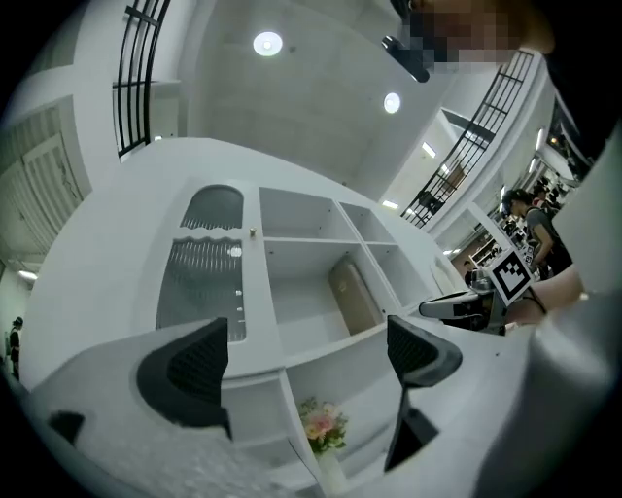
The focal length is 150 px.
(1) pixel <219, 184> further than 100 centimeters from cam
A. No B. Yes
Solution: A. No
